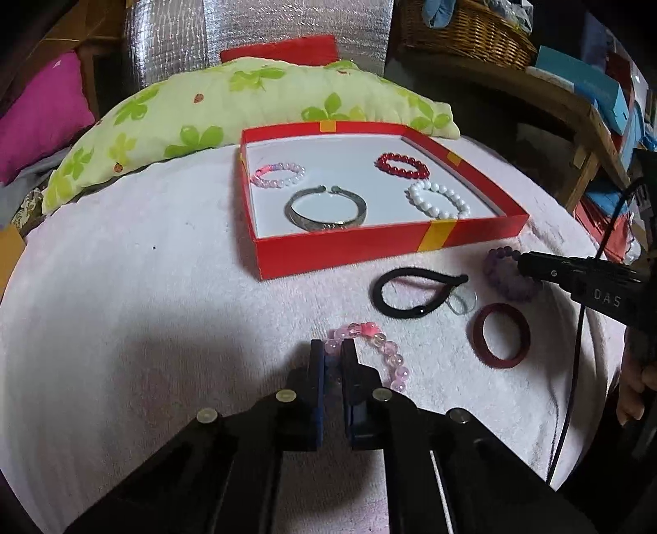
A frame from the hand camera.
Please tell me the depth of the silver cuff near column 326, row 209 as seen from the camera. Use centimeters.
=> It's 19.9 cm away.
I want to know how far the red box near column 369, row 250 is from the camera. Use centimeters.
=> Maybe 16.1 cm.
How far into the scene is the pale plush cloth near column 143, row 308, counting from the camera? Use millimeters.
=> That's 136 mm.
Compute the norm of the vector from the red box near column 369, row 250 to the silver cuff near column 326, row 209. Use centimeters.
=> I'd say 6.1 cm.
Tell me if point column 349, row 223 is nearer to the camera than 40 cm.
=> Yes.
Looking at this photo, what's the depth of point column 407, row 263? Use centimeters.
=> About 17.0 cm from the camera.
